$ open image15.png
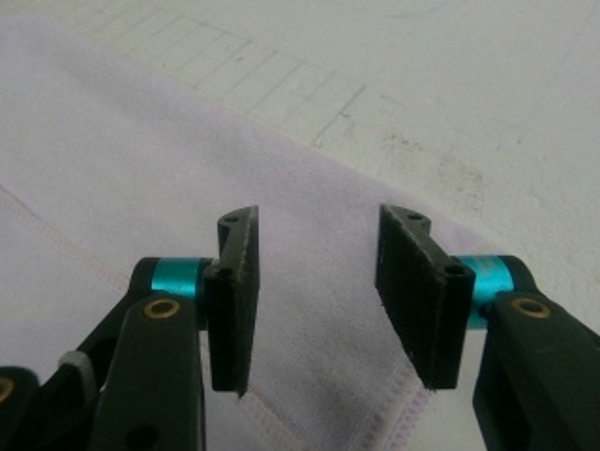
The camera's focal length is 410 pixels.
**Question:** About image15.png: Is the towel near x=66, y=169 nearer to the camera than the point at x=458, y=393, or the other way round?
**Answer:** Closer: the point at x=458, y=393

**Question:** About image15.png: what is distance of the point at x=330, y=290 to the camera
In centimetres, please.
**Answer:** Maybe 15 cm.

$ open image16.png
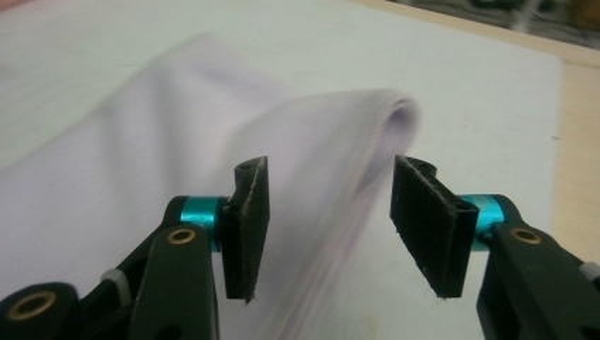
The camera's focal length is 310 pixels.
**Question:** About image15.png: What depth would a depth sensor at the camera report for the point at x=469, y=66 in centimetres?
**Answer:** Estimated at 21 cm.

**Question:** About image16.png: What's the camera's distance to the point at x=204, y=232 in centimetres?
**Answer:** Its depth is about 7 cm.

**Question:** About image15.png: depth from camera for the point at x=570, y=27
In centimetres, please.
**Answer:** Roughly 23 cm from the viewpoint.

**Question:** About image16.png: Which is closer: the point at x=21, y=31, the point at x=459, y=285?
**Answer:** Closer: the point at x=459, y=285

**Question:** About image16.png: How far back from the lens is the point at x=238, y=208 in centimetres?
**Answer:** The depth is 7 cm.

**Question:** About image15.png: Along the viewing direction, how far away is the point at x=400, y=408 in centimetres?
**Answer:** 13 cm.

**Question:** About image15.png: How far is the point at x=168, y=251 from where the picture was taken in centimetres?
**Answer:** It's 16 cm away.

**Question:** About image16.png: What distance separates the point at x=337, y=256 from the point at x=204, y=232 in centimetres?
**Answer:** approx 11 cm

